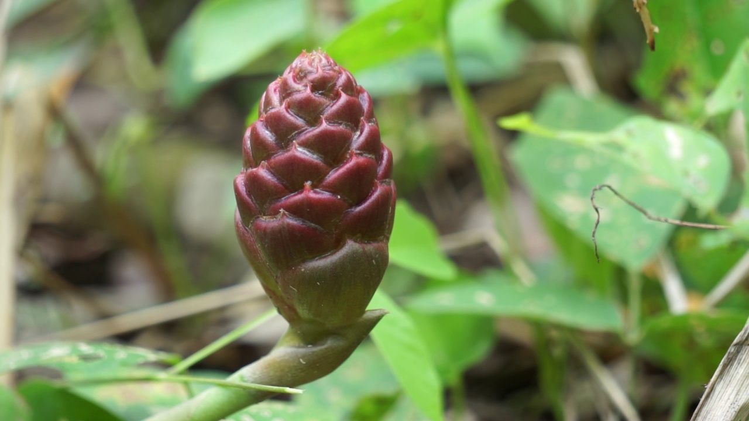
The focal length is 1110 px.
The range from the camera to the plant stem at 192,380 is 14 inches.
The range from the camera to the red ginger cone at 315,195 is 12 inches.
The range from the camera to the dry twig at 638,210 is 15 inches.
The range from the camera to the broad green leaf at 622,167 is 21 inches.
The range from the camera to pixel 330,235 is 12 inches.
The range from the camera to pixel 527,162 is 21 inches.
